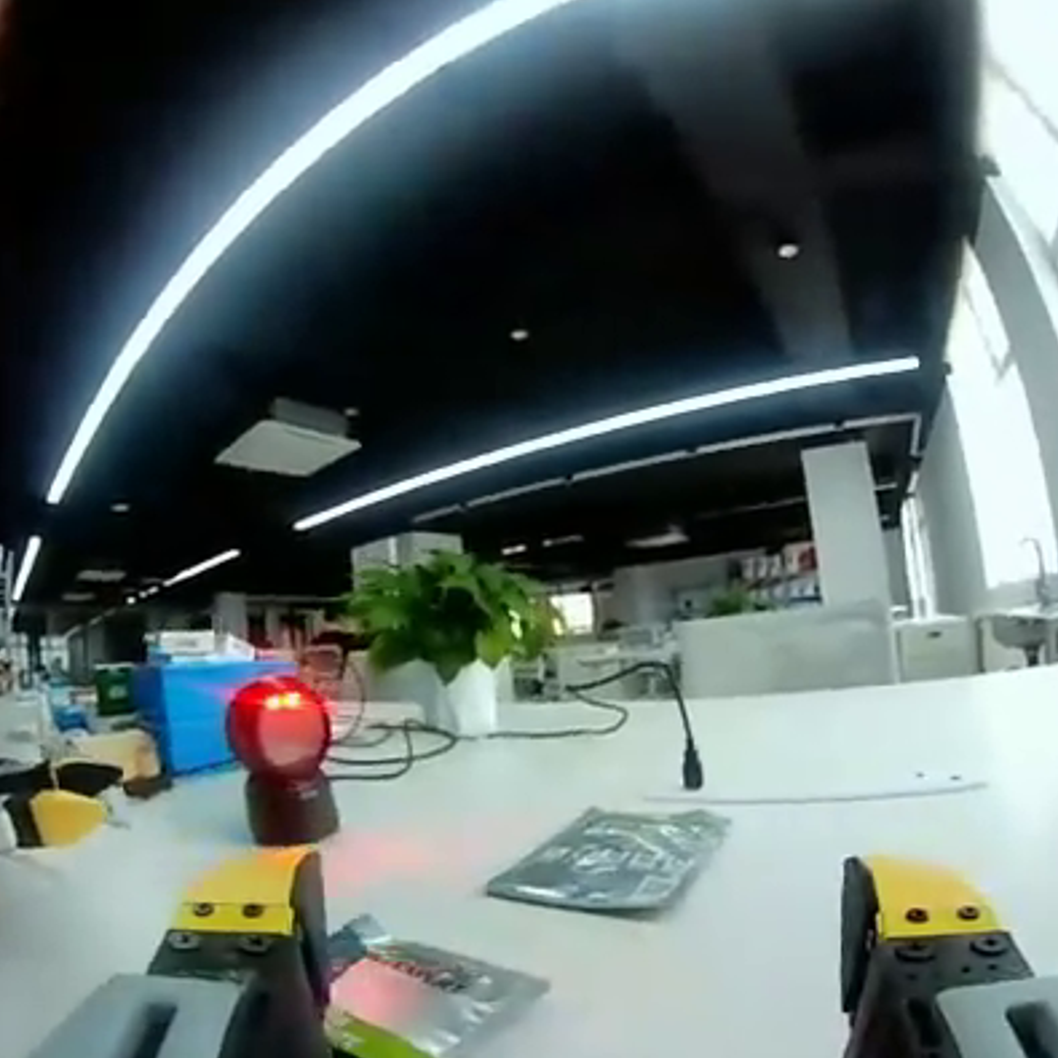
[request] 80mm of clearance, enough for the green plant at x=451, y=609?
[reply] No
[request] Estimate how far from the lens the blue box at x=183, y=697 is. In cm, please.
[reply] 57.1cm
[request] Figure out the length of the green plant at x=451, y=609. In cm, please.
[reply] 30.0cm
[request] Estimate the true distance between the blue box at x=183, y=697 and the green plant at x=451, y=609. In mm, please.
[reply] 442mm
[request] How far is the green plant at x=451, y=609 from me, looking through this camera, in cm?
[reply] 88.2cm
